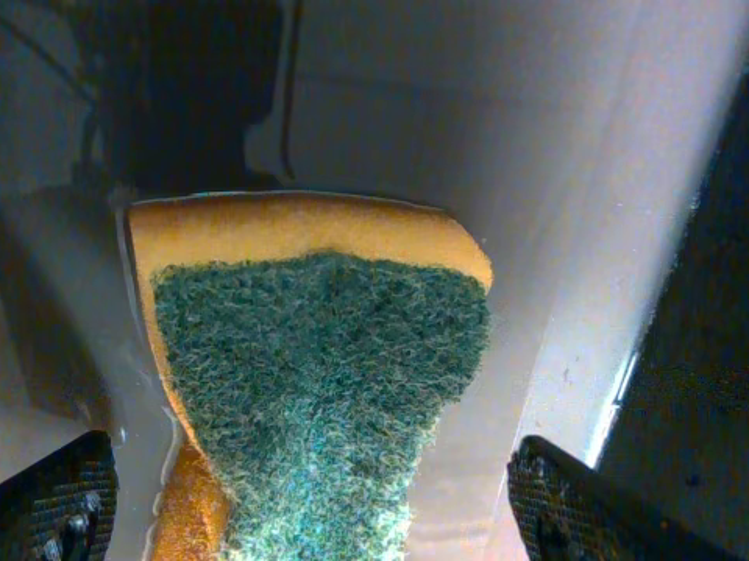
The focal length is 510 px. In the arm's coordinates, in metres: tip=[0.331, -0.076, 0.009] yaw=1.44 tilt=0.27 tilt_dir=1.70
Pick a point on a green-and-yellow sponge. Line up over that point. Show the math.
Green-and-yellow sponge: pixel (319, 374)
Spot straight below the gripper: (311, 460)
Offset right in the picture: about 0.000 m
Offset up in the picture: about 0.023 m
Picture right, in the arm's axes = (cos(yaw), sin(yaw)) = (cos(1.44), sin(1.44)) = (0.130, 0.991)
Picture up, in the arm's axes = (-sin(yaw), cos(yaw)) = (-0.991, 0.130)
Move = offset right * picture right + offset up * picture up = 0.000 * (0.130, 0.991) + 0.023 * (-0.991, 0.130) = (-0.023, 0.003) m
Goal = tip + move = (0.331, -0.076) + (-0.023, 0.003) = (0.308, -0.073) m
Distance to move = sqrt((-0.023)^2 + 0.003^2) = 0.023 m
Lined up already (within 0.02 m)? 0.023 >= 0.02, so no
